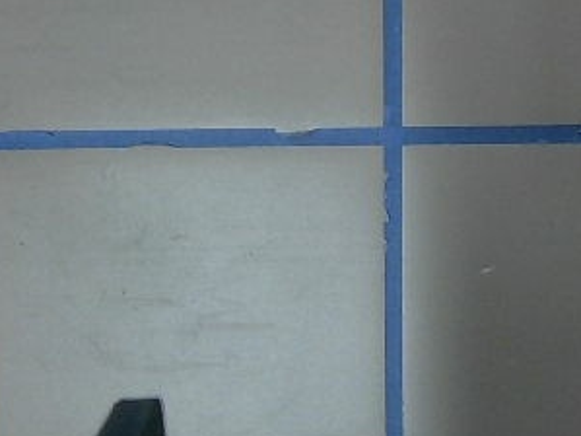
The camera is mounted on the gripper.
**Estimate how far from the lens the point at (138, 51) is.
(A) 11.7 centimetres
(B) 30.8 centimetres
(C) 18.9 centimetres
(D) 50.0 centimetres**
(D)

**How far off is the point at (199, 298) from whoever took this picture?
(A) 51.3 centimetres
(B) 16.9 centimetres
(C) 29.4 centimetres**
(A)

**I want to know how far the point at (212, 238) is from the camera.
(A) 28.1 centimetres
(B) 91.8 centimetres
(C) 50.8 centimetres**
(C)

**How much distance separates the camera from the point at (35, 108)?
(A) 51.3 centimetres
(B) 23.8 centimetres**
(A)

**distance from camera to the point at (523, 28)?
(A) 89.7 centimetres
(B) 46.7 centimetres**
(B)

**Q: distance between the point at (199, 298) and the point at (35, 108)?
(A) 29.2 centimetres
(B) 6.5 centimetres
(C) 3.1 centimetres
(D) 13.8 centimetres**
(D)

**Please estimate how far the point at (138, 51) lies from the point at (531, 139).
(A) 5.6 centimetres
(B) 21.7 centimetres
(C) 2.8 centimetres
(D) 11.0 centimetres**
(B)

